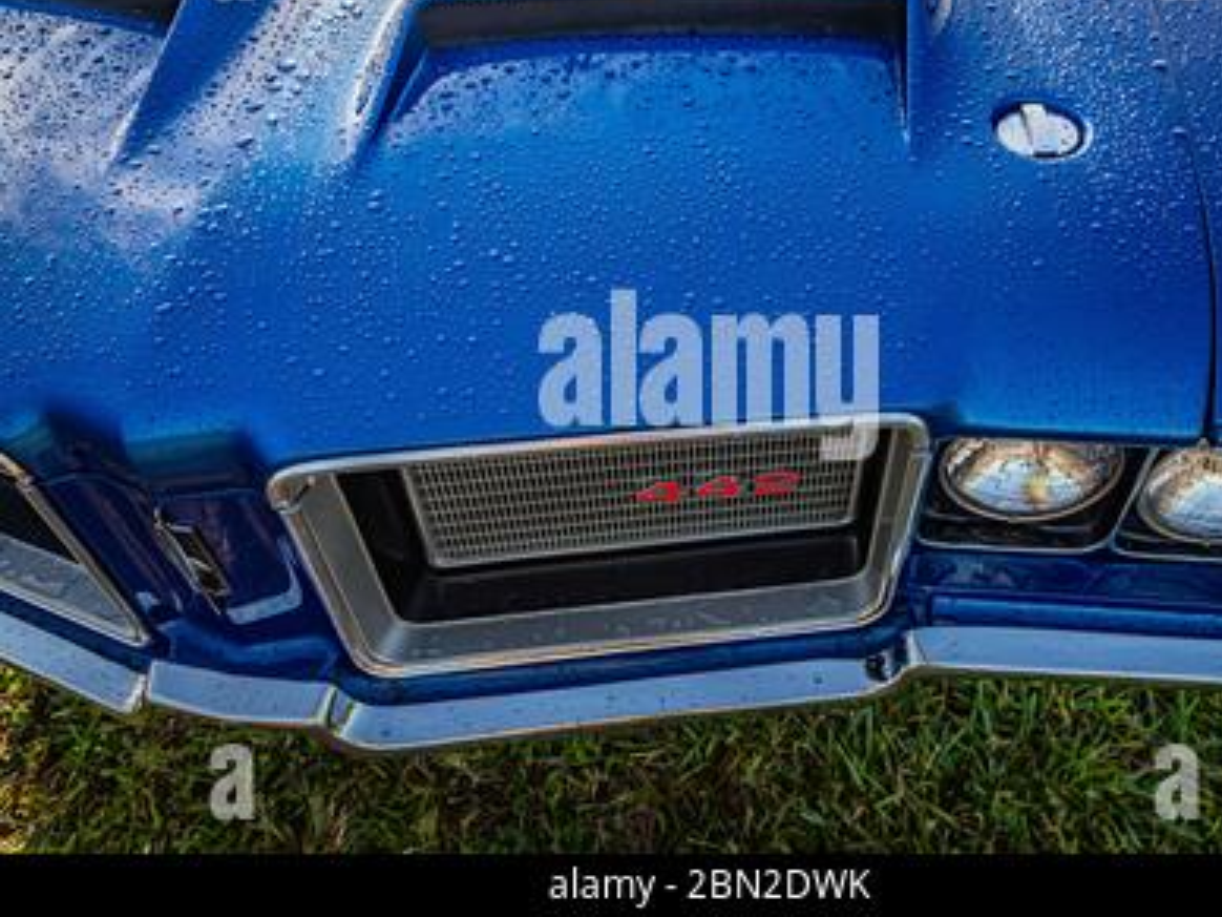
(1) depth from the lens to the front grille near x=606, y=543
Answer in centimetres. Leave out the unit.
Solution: 145.1
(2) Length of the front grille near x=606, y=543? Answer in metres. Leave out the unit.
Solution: 0.482
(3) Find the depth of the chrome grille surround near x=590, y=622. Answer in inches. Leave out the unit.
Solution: 56.7
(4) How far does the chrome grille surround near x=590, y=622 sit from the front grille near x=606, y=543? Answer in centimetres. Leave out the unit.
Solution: 6.4
